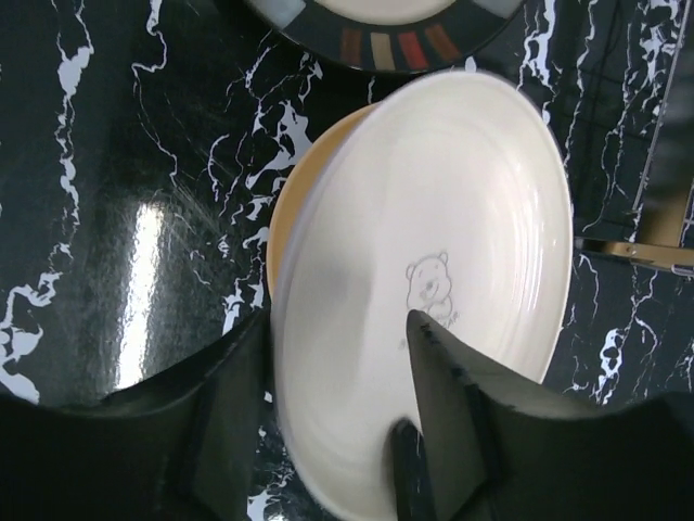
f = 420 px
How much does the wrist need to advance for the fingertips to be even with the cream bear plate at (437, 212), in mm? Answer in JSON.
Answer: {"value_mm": 61}
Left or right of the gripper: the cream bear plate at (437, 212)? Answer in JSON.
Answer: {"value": "right"}
